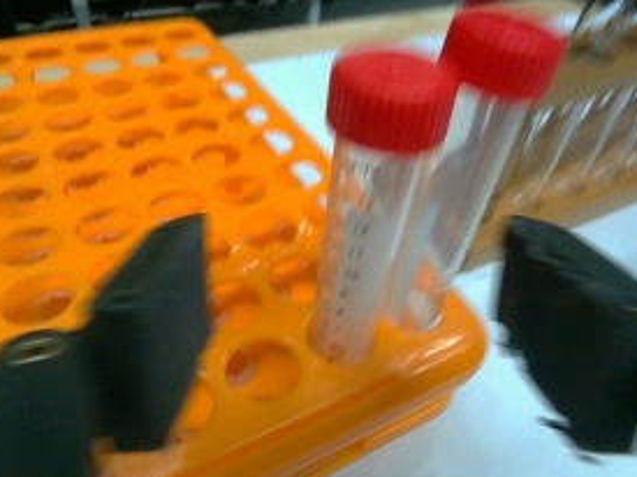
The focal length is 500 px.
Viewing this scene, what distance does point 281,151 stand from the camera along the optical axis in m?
0.198

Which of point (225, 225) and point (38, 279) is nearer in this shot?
point (38, 279)

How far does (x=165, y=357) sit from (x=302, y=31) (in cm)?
43.3

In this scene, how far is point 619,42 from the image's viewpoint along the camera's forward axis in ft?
0.647

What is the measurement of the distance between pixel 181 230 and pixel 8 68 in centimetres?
19.4

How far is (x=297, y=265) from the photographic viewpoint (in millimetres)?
149

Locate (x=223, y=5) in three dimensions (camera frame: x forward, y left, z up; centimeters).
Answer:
(208.7, 39.9, 97.7)

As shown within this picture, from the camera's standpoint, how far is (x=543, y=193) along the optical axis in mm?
242

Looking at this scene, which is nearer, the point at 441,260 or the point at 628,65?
the point at 441,260

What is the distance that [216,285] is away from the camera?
141mm

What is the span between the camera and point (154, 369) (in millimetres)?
70

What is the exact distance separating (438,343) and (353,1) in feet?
7.905

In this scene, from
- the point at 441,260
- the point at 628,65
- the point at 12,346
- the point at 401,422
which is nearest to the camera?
the point at 12,346

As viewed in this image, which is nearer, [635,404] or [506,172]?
[635,404]

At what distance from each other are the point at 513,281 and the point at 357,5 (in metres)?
2.382

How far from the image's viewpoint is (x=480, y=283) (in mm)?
216

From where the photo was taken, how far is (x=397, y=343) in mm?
131

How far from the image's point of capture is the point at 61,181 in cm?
16.9

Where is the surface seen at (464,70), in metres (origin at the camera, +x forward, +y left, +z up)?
(0.090, -0.026, 0.030)

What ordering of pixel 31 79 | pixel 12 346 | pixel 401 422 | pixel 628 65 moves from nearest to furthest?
pixel 12 346 → pixel 401 422 → pixel 628 65 → pixel 31 79

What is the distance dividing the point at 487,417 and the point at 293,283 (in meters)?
0.084

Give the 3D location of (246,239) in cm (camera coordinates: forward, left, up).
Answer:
(15.6, 2.2, 0.0)

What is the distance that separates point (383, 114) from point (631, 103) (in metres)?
0.198
